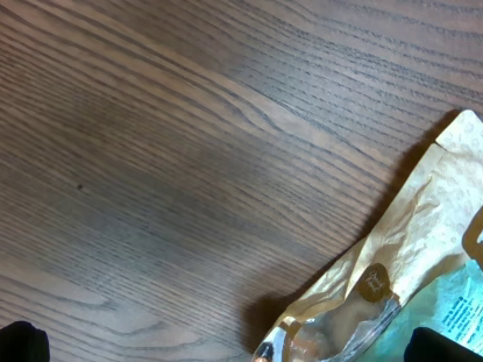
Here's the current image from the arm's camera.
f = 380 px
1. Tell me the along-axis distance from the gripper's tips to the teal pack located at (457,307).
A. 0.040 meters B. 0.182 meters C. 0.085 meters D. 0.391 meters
C
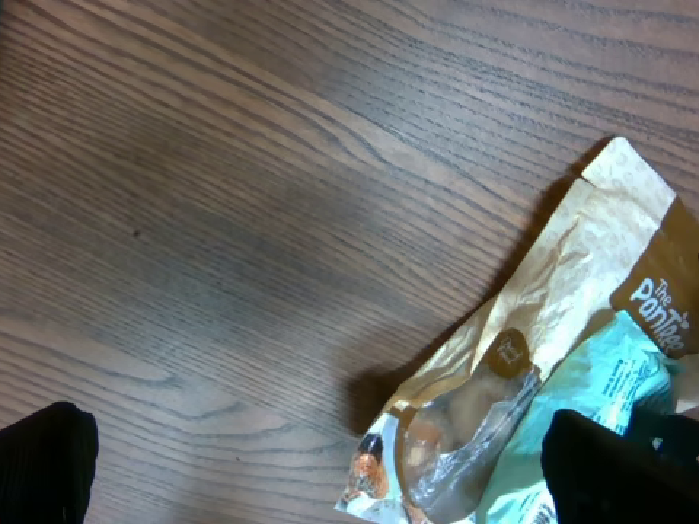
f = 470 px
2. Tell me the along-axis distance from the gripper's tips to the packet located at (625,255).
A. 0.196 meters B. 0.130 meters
B
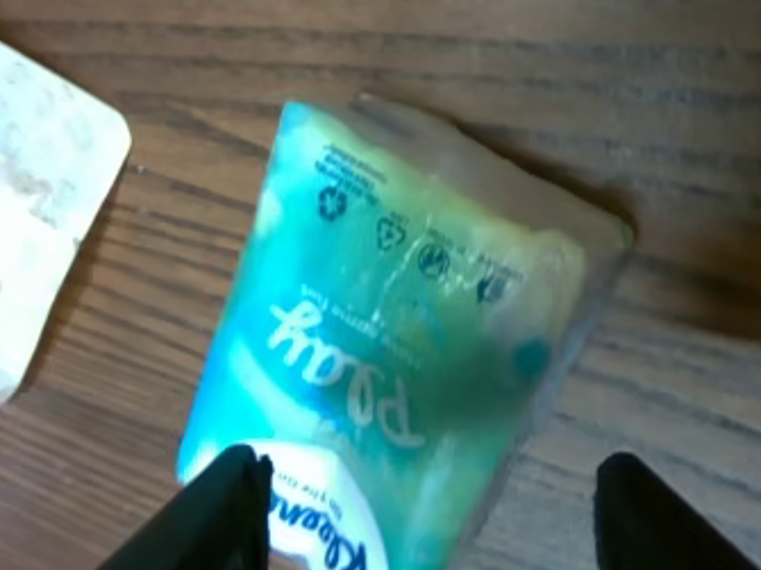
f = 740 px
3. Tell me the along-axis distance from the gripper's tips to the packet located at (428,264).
0.014 meters
